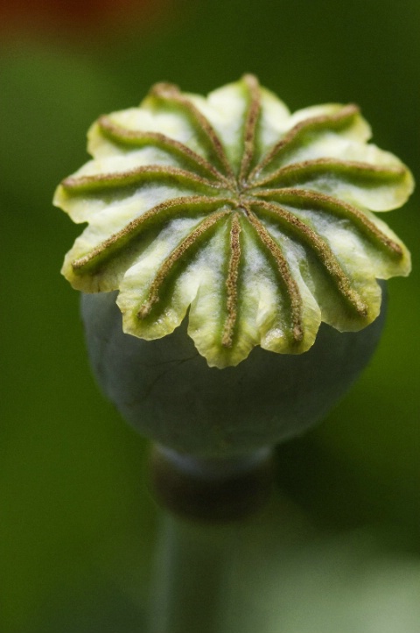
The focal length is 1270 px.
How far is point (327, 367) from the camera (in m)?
0.110
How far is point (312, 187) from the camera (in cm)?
11.4
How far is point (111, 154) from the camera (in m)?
0.119
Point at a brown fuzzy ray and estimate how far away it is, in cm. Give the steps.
Location: (133, 179)
Edge pixels: (61, 184), (219, 184)
Apparent size = 219 - 61 = 158 px
True size ~ 1.4 cm
Distance from the camera = focal length * true size / apparent size = 1270 * 1.4 / 158 = 11.3 cm
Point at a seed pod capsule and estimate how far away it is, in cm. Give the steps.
Location: (230, 262)
Edge pixels: (201, 456), (256, 80)
Apparent size = sqrt((256 - 201)**2 + (456 - 80)**2) = 380 px
True size ~ 3.3 cm
Distance from the camera = focal length * true size / apparent size = 1270 * 3.3 / 380 = 11.0 cm
